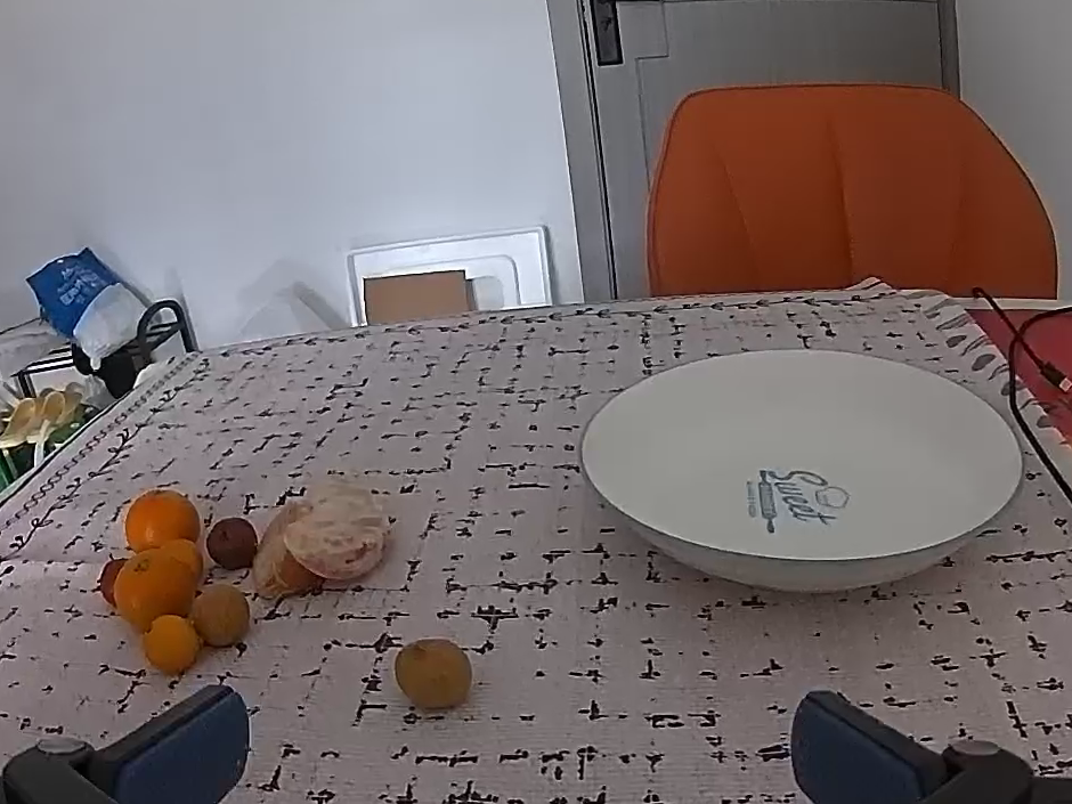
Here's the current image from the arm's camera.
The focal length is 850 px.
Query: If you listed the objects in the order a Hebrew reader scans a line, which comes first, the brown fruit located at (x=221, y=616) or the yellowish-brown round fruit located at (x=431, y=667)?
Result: the yellowish-brown round fruit
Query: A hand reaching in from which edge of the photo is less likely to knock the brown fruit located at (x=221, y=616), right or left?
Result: right
